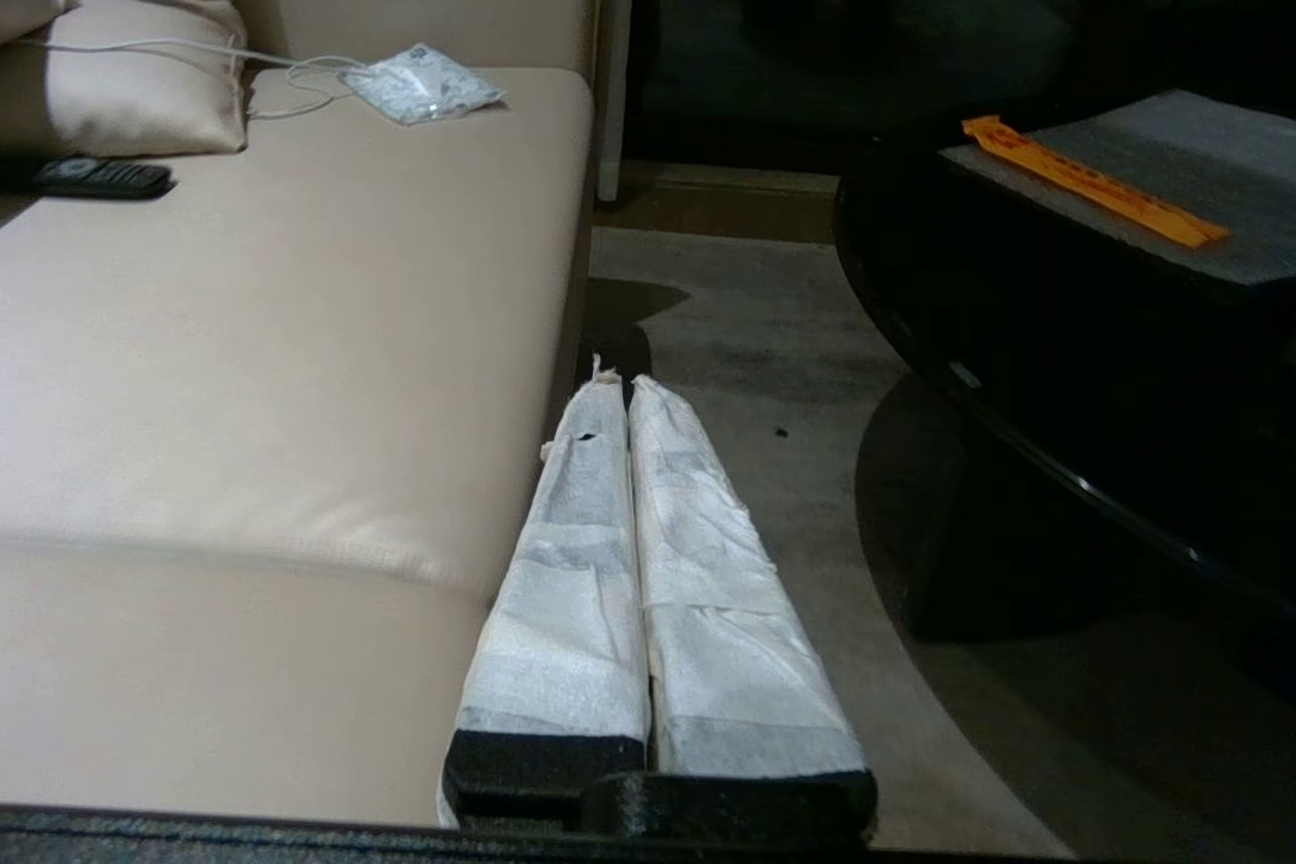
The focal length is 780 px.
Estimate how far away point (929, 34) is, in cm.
155.6
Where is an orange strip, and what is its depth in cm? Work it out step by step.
Pixel: (1150, 211)
Edge pixels: (966, 121), (1210, 241)
Span in pixels = √((1210 − 966)² + (241 − 121)²) = 272 px
Actual span ≈ 26.0 cm
Distance from the camera = focal length × actual span ÷ span in pixels = 780 × 26.0 ÷ 272 = 74.6 cm
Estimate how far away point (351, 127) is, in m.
0.792
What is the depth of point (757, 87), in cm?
165.9
